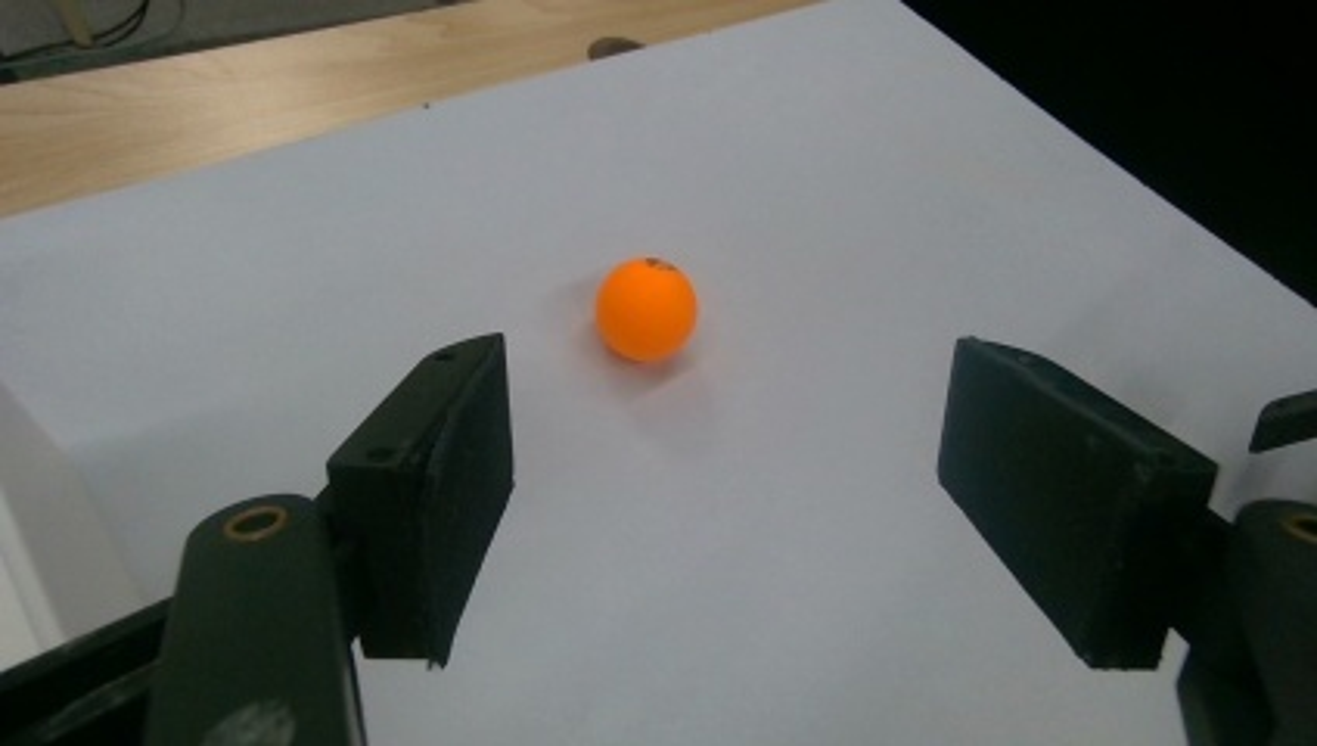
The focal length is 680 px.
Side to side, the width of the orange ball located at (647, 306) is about 38 millimetres.
